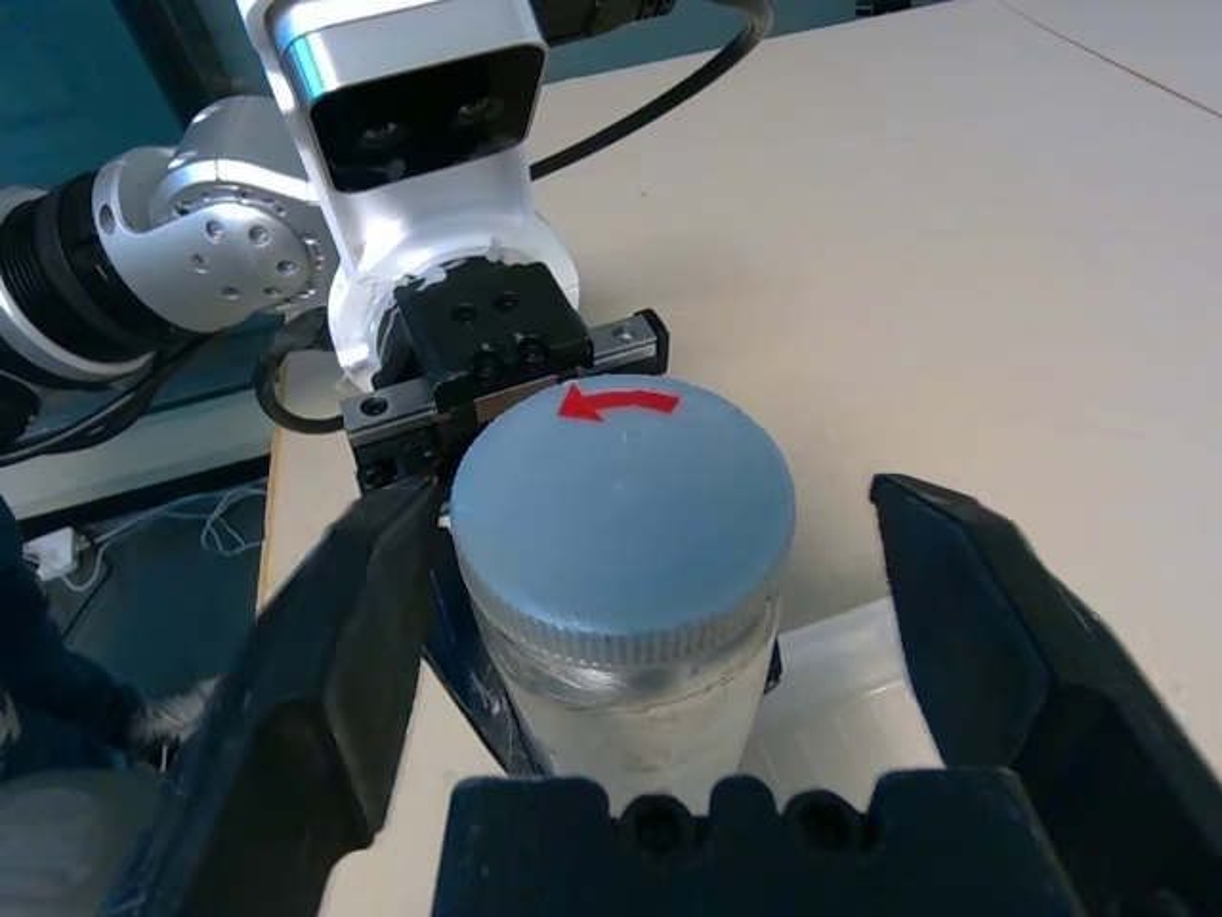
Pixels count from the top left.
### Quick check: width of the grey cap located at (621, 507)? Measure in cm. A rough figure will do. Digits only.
5

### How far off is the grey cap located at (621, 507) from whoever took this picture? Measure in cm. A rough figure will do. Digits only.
11

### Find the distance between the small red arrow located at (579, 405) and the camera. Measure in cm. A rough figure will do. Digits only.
13

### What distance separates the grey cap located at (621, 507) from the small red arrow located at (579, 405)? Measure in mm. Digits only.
23

